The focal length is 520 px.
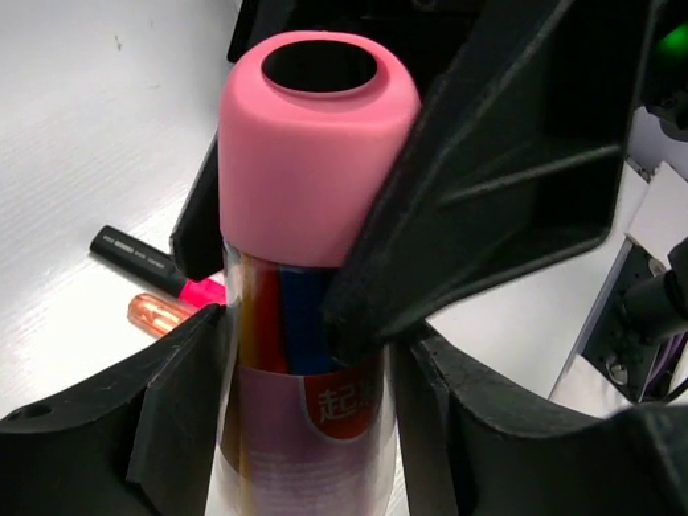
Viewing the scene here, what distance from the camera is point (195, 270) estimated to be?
12.7 centimetres

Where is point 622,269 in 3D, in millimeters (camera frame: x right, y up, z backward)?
(322, -13, -603)

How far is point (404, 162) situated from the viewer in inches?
3.79

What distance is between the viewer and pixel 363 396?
12.1cm

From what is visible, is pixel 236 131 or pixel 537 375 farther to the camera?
pixel 537 375

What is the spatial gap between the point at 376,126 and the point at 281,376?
0.057 m

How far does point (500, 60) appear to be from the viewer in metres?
0.094

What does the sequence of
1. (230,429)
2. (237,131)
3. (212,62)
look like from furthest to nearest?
(212,62) > (230,429) > (237,131)

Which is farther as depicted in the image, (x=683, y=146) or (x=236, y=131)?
(x=683, y=146)

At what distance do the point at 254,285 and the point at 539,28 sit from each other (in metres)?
0.072

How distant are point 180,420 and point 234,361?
0.026m

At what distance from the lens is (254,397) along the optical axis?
0.117 m

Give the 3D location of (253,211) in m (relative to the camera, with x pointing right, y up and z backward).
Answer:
(-0.018, 0.009, -0.100)

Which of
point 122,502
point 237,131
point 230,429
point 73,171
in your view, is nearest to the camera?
point 122,502

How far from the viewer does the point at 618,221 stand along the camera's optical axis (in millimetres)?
650

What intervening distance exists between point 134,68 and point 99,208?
0.147 metres

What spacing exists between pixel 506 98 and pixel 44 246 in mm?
354

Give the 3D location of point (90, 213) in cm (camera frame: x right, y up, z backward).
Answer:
(-19.0, 3.3, -38.0)

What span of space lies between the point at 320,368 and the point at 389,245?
3.6 centimetres

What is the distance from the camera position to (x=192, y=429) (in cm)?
10.2

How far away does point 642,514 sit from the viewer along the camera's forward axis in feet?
0.109

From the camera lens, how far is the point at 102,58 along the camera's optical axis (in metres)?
0.442

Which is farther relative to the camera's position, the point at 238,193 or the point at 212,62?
the point at 212,62
